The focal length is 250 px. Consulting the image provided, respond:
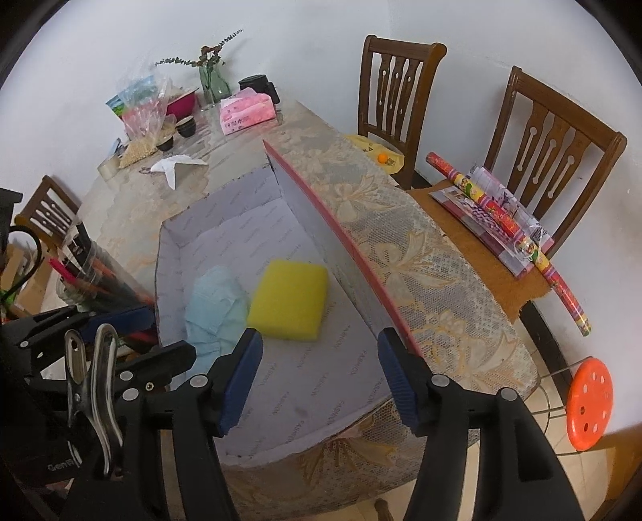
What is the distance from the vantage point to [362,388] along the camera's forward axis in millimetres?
174

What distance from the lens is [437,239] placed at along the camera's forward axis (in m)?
0.256

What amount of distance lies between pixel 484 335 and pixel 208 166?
52.2cm

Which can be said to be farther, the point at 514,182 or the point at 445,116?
the point at 445,116

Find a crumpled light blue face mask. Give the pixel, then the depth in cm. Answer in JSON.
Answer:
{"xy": [216, 304], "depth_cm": 20.6}

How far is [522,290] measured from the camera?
0.472 meters

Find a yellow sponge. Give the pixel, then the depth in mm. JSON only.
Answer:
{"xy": [290, 300], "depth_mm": 203}

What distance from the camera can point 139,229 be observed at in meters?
0.350

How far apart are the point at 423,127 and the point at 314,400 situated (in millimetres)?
1278

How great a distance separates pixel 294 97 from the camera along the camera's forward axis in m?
1.045

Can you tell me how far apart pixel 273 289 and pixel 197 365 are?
0.095 metres

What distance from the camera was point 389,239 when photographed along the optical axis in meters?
0.264

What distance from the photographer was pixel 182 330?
20.4 cm

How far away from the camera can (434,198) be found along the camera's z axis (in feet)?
2.198

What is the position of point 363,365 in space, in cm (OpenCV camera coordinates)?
(3.4, 7.7, 18.4)

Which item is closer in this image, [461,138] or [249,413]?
[249,413]

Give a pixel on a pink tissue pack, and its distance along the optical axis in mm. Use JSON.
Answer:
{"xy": [246, 112], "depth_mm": 488}

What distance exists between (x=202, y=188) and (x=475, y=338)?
449mm

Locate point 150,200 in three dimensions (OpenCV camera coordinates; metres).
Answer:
(-0.348, -0.140, 0.402)

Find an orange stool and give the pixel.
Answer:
(589, 405)
